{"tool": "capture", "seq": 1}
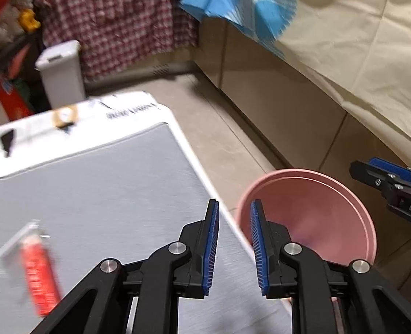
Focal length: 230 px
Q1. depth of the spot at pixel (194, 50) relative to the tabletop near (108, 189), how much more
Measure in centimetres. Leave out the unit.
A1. 79.5

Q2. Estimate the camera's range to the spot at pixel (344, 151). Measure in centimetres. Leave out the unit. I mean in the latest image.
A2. 44.0

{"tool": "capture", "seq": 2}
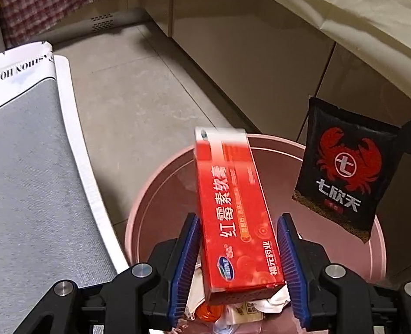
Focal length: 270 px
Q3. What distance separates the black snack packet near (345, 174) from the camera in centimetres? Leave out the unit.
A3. 15.8

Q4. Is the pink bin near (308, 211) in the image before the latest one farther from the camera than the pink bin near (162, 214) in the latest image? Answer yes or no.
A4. yes

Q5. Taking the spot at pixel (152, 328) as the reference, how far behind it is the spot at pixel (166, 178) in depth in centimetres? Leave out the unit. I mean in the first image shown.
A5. 27.9

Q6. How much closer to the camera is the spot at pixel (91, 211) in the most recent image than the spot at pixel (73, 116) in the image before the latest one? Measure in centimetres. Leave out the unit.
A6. 20.9

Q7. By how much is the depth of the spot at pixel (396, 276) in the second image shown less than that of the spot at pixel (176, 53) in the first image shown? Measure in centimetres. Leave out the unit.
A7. 79.6

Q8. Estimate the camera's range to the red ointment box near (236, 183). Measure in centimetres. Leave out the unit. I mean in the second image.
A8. 13.8

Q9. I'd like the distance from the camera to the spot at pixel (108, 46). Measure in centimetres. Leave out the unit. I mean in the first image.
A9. 92.1

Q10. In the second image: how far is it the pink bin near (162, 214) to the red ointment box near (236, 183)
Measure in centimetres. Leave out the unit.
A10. 16.5

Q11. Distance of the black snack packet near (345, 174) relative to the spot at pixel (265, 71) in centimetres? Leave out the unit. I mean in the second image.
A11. 36.2

